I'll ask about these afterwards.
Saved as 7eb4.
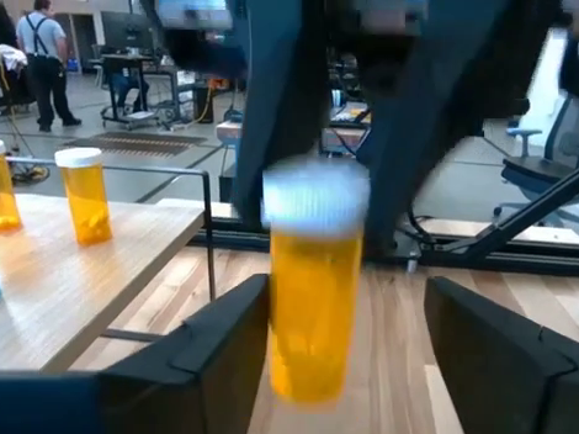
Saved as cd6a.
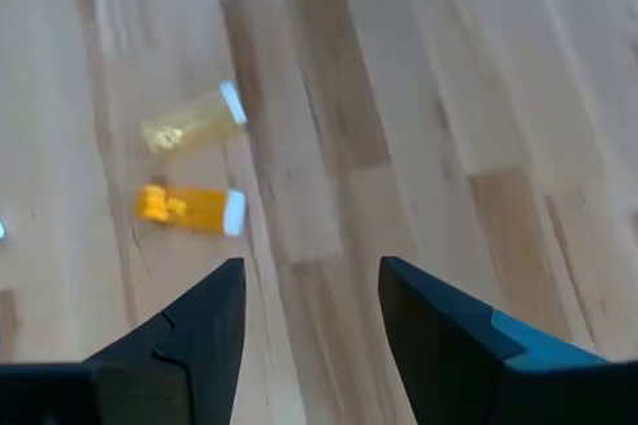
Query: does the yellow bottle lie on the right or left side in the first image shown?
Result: left
